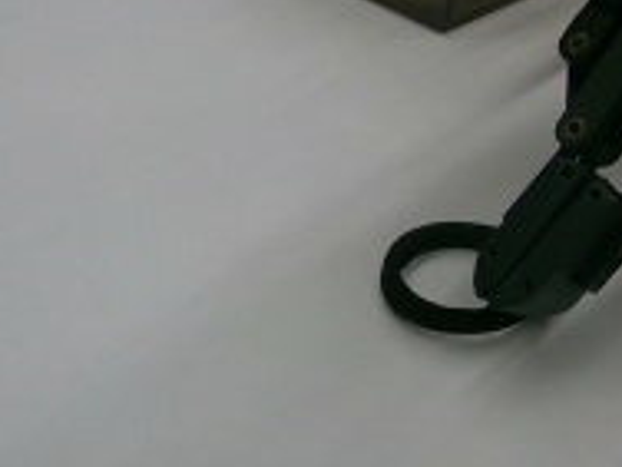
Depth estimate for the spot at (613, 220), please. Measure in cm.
17.8 cm
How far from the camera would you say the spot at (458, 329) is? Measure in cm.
20.2 cm
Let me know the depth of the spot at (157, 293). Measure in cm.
21.7 cm
